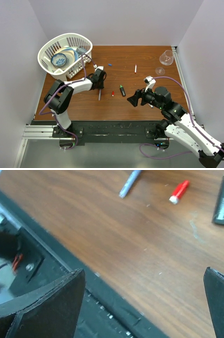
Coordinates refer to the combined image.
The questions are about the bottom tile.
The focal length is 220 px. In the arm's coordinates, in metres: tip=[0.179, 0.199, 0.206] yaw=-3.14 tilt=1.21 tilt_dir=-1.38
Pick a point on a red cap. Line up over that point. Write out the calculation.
Red cap: at (180, 191)
Where the gripper would land: (204, 293)
Offset right in the picture ≈ -0.023 m
Offset up in the picture ≈ 0.161 m
Picture right, in the arm's axes = (cos(yaw), sin(yaw)) = (cos(-3.14), sin(-3.14)) = (-1.000, -0.002)
Picture up, in the arm's axes = (-sin(yaw), cos(yaw)) = (0.002, -1.000)
Move = offset right · picture right + offset up · picture up = -0.023 · (-1.000, -0.002) + 0.161 · (0.002, -1.000) = (0.023, -0.161) m
Goal = tip + move = (0.179, 0.199) + (0.023, -0.161) = (0.202, 0.038) m
Length of the move = √(0.023² + (-0.161)²) = 0.163 m
Lined up already (within 0.02 m)? 0.163 ≥ 0.02, so no
